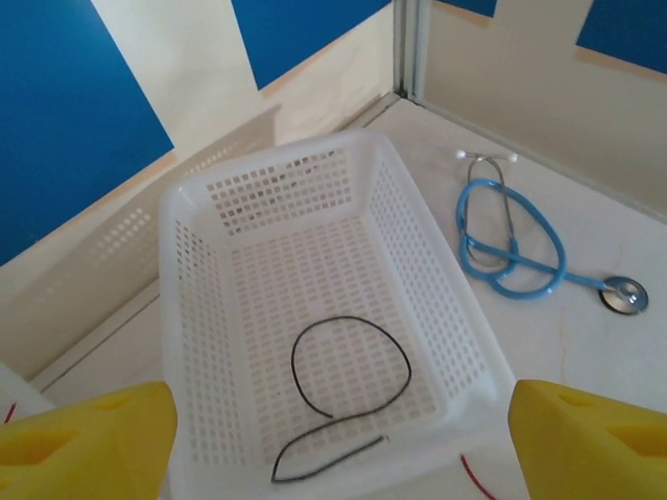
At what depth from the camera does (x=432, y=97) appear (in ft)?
2.280

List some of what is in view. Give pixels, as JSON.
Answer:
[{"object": "single black cable", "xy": [408, 364]}]

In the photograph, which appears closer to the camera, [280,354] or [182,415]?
[182,415]

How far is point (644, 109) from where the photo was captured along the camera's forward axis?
47.6 centimetres

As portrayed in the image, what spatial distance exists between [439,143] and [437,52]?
15.4 cm

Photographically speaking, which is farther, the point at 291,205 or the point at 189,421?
the point at 291,205

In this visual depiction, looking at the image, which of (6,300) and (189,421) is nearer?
(189,421)

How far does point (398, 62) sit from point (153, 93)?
0.406 metres

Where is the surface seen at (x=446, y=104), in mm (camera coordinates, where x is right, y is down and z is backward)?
(189, -243, -684)

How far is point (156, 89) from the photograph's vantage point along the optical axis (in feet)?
1.331

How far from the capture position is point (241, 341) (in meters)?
0.452

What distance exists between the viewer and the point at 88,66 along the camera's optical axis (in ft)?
1.154

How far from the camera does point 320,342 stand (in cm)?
44.2

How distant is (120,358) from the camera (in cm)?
47.4

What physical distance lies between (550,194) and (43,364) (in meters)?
0.659

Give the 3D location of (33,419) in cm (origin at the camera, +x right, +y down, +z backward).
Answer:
(-5.5, 3.1, -7.5)

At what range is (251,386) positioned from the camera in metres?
0.424

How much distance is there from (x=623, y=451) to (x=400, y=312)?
0.391m
